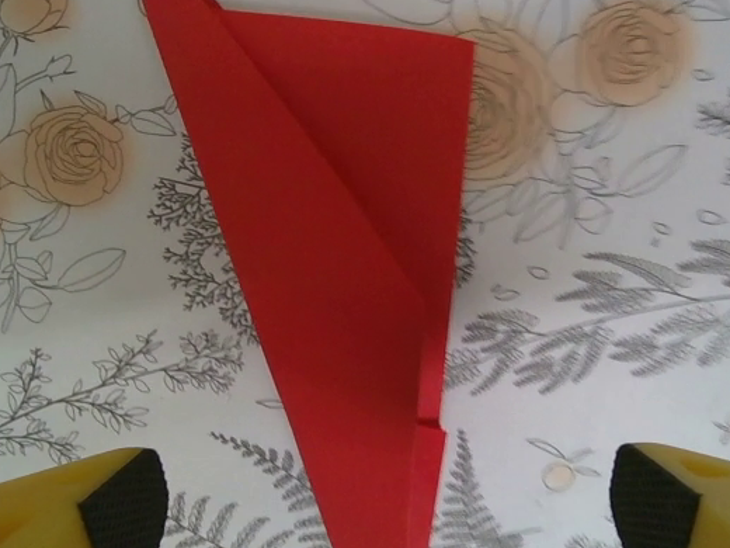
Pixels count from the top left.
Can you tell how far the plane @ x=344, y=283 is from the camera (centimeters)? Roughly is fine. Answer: 14
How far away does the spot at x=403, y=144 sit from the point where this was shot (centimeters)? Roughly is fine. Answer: 14
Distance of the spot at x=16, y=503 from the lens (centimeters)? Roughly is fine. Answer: 7
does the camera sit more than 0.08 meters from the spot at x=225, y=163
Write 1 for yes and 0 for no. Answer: 1
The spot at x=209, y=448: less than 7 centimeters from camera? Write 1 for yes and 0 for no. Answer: 0
